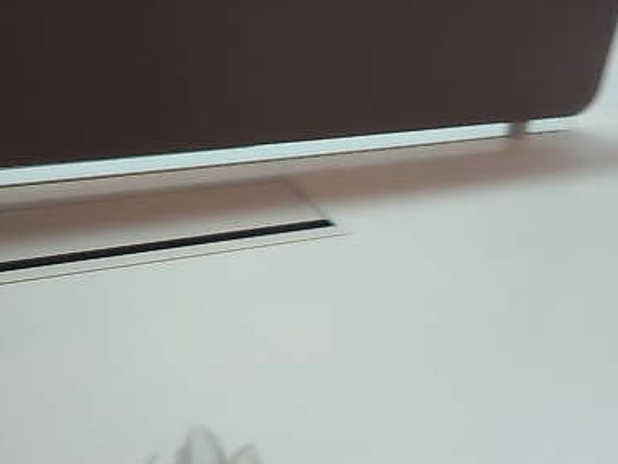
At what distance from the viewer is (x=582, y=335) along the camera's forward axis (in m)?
0.518

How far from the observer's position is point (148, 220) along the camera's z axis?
1.945 ft

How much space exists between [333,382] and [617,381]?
17.7 cm

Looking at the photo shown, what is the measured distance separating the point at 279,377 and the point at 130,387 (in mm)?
87

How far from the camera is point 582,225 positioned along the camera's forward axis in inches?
26.66

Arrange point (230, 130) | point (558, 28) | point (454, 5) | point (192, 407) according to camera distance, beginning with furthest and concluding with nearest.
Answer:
1. point (558, 28)
2. point (454, 5)
3. point (230, 130)
4. point (192, 407)

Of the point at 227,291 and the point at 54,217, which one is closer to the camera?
the point at 227,291

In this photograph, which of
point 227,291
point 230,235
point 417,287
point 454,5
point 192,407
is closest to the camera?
point 192,407

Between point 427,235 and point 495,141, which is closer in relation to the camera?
point 427,235

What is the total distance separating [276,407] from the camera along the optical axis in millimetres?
415

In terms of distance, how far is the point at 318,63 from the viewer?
2.272 ft

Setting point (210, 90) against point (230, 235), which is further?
point (210, 90)

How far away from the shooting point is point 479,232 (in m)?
0.641

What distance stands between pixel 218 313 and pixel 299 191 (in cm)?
21.6

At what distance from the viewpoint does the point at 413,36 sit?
2.380ft

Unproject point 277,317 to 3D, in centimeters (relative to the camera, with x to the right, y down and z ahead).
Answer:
(-2.1, 5.7, 49.3)

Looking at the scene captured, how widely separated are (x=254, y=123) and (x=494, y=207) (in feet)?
0.756

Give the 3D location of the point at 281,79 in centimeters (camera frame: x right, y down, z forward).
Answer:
(-2.6, -14.0, 68.2)

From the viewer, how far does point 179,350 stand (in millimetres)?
450

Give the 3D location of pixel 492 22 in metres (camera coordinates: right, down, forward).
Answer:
(0.182, -0.209, 0.761)

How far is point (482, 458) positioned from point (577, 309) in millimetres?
188

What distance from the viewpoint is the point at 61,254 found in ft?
1.742

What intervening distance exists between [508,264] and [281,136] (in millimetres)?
246
